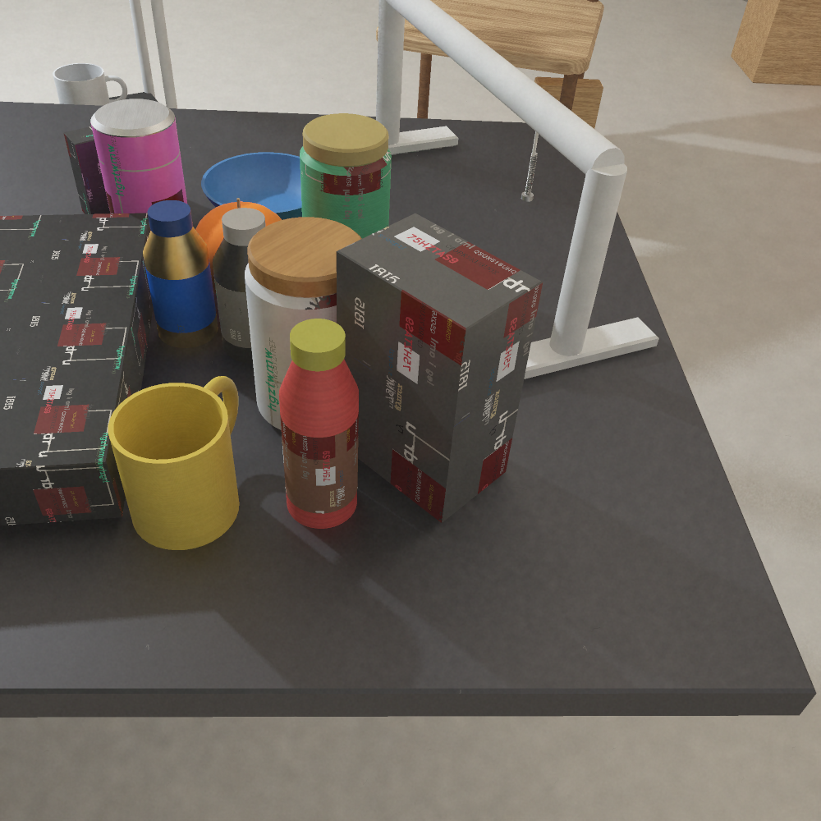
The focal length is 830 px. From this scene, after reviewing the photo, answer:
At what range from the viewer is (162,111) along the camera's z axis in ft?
2.23

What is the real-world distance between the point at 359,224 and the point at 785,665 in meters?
0.45

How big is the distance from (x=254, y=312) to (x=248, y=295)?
0.46 inches

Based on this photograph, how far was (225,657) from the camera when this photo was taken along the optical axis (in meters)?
0.46

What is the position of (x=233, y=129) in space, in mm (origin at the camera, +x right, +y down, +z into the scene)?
(-199, -317, 936)

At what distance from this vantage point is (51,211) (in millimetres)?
788

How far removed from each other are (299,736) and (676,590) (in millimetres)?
718

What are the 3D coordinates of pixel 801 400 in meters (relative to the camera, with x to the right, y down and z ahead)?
(0.764, -0.020, 1.623)

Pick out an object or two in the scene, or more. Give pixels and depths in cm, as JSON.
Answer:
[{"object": "jar", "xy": [346, 171], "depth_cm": 65.4}, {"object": "bottle", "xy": [179, 277], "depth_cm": 60.7}]

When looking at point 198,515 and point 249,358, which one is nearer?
point 198,515

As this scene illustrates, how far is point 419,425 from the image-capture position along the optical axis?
1.646 feet

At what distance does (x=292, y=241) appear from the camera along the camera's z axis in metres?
0.52

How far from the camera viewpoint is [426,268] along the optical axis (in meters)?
0.47

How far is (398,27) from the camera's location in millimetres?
820

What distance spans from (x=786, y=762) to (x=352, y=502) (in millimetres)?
867

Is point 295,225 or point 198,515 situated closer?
point 198,515

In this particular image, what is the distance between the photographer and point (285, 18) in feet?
9.94

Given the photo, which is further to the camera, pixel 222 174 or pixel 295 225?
pixel 222 174
